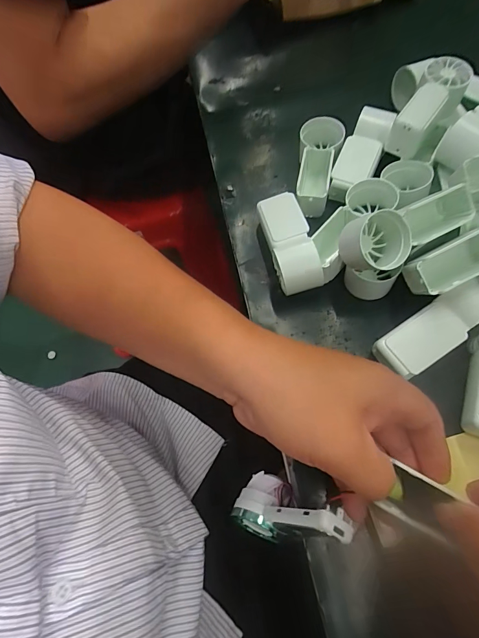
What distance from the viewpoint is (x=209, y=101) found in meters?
0.434

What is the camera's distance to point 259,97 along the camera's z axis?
0.403 metres

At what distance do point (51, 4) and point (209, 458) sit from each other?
455mm

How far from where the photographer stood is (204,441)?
39.2 centimetres

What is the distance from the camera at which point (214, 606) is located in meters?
0.332

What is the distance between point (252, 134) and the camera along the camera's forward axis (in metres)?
0.378

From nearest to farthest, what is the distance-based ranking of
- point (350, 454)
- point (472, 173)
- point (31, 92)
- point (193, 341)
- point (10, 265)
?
point (350, 454), point (193, 341), point (10, 265), point (472, 173), point (31, 92)

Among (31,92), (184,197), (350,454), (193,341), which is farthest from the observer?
(184,197)

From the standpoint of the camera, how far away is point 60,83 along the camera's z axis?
34.8 cm

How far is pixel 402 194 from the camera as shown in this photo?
0.293 metres

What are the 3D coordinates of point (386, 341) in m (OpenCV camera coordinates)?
(0.103, 0.016, 0.256)

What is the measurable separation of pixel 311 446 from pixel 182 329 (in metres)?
0.090

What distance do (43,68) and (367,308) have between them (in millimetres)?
375

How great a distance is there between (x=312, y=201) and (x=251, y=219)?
5.7 cm

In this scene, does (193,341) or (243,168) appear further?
(243,168)

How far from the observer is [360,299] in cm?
29.7

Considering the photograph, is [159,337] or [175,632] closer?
[159,337]

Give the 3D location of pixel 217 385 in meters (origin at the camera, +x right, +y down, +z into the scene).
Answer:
(-0.013, 0.039, 0.211)

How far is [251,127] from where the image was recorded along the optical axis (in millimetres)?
391

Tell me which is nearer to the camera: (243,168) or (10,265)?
(10,265)

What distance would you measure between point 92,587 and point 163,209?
0.609 meters

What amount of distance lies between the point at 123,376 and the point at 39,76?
0.306 m

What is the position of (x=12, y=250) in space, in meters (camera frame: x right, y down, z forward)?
(-0.138, -0.042, 0.223)
